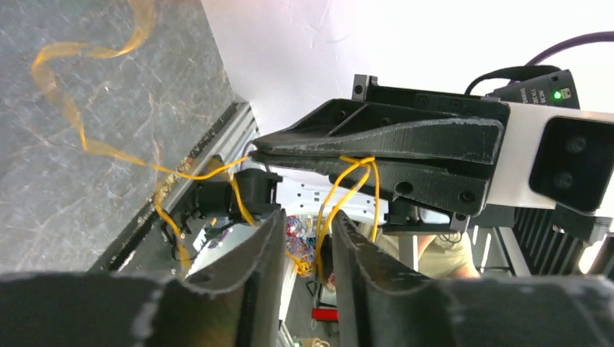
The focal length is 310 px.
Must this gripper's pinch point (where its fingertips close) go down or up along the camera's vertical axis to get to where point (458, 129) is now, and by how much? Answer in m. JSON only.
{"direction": "up", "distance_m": 0.042}

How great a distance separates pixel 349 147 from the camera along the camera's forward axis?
6.13 inches

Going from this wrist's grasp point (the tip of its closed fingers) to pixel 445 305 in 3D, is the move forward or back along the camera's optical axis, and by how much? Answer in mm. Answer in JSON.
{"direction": "back", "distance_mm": 118}

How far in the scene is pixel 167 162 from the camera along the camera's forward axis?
48.6 cm

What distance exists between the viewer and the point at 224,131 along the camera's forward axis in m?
0.656

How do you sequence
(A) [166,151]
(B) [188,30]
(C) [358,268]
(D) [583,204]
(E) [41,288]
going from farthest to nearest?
1. (B) [188,30]
2. (A) [166,151]
3. (D) [583,204]
4. (C) [358,268]
5. (E) [41,288]

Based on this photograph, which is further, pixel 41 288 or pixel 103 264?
pixel 103 264

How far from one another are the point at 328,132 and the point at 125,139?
34.8 centimetres

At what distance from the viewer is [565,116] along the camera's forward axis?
6.26 inches

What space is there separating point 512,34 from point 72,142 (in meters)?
0.725

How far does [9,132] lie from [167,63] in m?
0.255

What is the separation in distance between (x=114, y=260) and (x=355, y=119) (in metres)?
0.365

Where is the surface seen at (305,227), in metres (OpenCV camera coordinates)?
(-0.020, 0.163, 0.950)

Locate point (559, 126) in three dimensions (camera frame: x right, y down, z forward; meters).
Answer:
(0.127, -0.024, 0.158)

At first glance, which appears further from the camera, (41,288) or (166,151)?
(166,151)

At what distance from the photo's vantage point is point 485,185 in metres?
0.161

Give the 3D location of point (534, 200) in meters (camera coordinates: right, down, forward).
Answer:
(0.123, 0.015, 0.170)

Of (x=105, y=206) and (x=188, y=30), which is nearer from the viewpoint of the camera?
(x=105, y=206)

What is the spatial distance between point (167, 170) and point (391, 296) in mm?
502

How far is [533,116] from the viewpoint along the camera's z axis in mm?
163

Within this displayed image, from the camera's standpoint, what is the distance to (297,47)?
0.668 m

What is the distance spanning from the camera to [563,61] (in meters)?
0.580

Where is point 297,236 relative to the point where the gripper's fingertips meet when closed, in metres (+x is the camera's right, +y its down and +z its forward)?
(-0.038, 0.163, 0.755)

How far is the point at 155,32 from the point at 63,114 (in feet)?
0.681

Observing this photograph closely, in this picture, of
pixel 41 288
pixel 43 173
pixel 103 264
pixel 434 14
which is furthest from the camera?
pixel 434 14

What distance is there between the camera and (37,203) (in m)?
0.303

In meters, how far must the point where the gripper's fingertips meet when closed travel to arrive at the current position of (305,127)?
0.054
